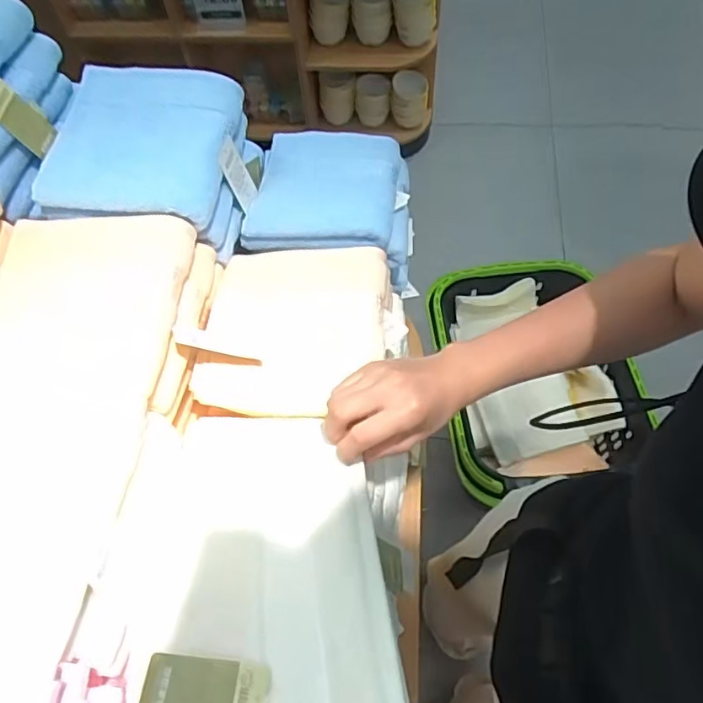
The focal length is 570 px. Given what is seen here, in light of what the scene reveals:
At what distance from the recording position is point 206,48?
5.549ft

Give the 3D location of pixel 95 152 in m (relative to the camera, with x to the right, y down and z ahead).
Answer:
(-0.236, -0.184, 0.530)

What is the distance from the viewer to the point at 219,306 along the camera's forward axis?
550 mm

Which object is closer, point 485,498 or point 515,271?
point 485,498

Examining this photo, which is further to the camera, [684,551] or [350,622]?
[350,622]

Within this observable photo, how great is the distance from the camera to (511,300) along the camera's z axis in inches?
51.08

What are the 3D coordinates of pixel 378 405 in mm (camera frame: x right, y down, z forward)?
(19, 37, 394)

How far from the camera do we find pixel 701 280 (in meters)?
0.426

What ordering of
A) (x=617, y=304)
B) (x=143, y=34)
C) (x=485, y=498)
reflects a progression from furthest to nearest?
(x=143, y=34)
(x=485, y=498)
(x=617, y=304)

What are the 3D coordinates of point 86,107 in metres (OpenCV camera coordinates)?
(-0.269, -0.247, 0.581)

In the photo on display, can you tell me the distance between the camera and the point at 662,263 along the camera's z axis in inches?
17.13

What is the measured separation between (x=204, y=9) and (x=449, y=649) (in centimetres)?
183.8

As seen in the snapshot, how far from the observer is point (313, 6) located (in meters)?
1.635

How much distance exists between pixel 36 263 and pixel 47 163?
0.106 metres

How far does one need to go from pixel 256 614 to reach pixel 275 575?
27 millimetres

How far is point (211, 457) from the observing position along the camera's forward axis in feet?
1.695

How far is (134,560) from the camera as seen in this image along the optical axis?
472 millimetres

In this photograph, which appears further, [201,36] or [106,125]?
[201,36]

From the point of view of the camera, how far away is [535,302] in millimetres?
1298

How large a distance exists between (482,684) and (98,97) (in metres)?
1.209

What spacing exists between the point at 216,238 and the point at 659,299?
15.64 inches

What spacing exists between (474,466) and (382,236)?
58.1cm

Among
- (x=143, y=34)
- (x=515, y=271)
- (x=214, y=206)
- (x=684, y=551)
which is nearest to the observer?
(x=684, y=551)
